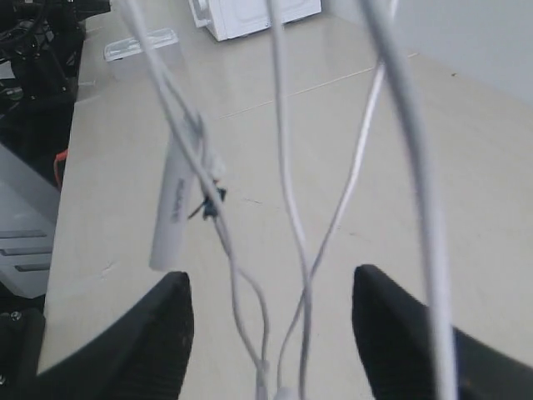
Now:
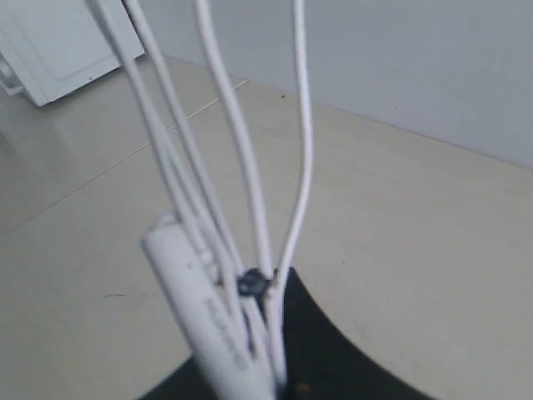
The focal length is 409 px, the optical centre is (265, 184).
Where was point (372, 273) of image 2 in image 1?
[508, 253]
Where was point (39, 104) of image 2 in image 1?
[219, 39]
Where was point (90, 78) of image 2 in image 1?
[266, 25]
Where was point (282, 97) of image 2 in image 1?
[452, 75]
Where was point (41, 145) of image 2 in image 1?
[213, 72]
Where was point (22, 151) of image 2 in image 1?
[198, 73]
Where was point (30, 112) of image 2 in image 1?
[209, 45]
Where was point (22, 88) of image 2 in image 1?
[210, 22]
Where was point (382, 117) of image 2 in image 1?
out of view
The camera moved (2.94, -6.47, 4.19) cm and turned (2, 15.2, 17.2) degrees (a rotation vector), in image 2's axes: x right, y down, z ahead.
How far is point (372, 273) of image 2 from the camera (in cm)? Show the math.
Same point in image 1: (508, 253)
Lens distortion: small
Without the rotation = (508, 253) rotated by (-2, -15.2, -17.2) degrees = (390, 207)
Shift in y = 207 - 273 = -66 px
Pixels from centre = 207 - 184 = 23 px
Depth = (focal length * move down - pixels from centre * move ahead) / shift = (409 * (-6.47) - 23 * 4.19) / (-66) = (-2646.23 - 96.37) / (-66) = -2742.6 / (-66) = 41.6 cm
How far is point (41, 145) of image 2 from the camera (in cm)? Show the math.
Same point in image 1: (213, 72)
Lens distortion: small
Without the rotation = (213, 72) rotated by (-2, -15.2, -17.2) degrees = (66, 117)
Shift in y = 117 - 145 = -28 px
Pixels from centre = 117 - 184 = -67 px
Depth = (focal length * move down - pixels from centre * move ahead) / shift = (409 * (-6.47) - (-67) * 4.19) / (-28) = (-2646.23 - (-280.73)) / (-28) = -2365.5 / (-28) = 84.5 cm
